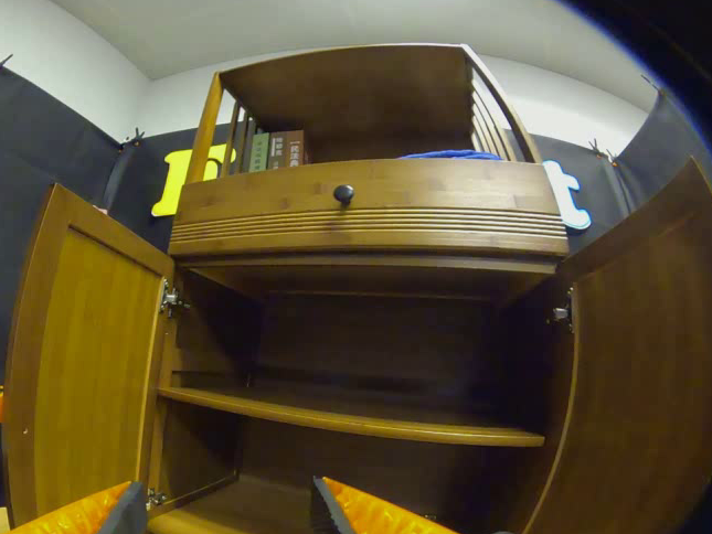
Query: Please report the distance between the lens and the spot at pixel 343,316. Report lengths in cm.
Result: roughly 75.1 cm
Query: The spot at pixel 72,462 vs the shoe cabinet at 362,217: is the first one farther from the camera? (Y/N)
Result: N
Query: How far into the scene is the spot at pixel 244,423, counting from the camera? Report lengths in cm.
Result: roughly 68.1 cm
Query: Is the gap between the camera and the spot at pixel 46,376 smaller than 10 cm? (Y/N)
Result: N
